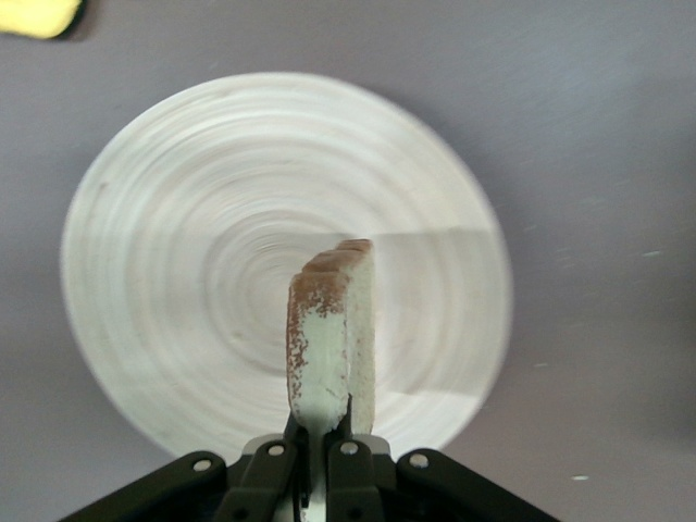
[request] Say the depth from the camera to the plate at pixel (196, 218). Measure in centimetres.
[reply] 29.2 cm, roughly.
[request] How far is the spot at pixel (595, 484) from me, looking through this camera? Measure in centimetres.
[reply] It's about 34.9 cm away.
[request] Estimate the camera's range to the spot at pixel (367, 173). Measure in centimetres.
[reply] I'd estimate 26.4 cm.
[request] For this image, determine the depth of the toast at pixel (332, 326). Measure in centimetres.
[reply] 12.1 cm.
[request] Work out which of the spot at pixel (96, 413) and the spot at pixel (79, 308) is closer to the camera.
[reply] It looks like the spot at pixel (79, 308) is nearer.
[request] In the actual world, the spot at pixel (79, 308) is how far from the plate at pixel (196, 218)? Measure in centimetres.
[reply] Roughly 11.9 cm.
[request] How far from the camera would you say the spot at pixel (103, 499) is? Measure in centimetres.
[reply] It's roughly 9.7 cm from the lens.
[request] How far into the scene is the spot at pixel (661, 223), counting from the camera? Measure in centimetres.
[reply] Close to 28.2 cm.
